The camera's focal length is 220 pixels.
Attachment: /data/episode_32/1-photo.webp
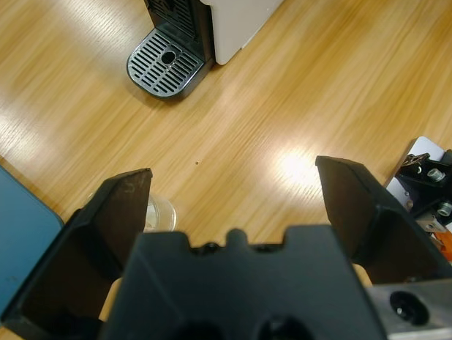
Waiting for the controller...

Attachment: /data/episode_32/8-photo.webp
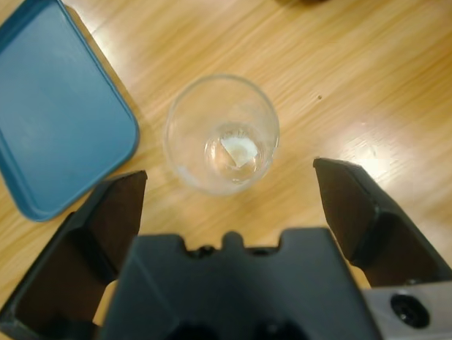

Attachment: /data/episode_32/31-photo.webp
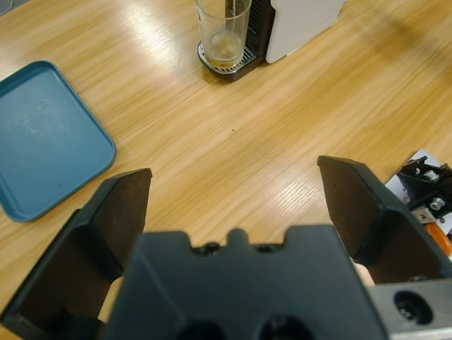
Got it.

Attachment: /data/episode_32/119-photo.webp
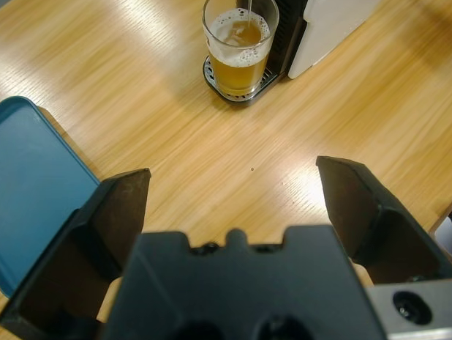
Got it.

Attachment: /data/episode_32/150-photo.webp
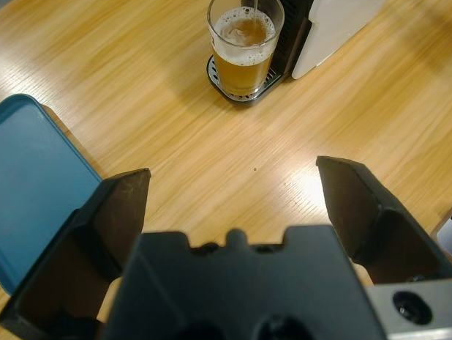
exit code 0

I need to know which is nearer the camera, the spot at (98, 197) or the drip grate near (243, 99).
I'd say the spot at (98, 197).

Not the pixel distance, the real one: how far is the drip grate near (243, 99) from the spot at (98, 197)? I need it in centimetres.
It comes to 23.7 cm.

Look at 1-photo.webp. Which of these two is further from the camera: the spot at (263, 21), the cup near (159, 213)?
My answer is the spot at (263, 21).

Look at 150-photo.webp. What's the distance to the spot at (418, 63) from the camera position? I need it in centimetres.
Its depth is about 32.6 cm.

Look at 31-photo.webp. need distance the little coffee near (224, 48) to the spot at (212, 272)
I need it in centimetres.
Around 34.1 cm.

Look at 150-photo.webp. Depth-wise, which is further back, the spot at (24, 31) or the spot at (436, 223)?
Probably the spot at (24, 31).

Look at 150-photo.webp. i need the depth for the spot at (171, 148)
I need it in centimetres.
The camera is 29.8 cm from the spot at (171, 148).

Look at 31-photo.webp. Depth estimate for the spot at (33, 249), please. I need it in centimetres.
The depth is 28.5 cm.

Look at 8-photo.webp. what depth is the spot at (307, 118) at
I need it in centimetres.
Its depth is about 20.4 cm.

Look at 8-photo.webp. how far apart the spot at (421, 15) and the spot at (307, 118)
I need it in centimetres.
They're about 13.6 cm apart.

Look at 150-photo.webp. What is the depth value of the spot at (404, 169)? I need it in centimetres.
Somewhere near 29.0 cm.

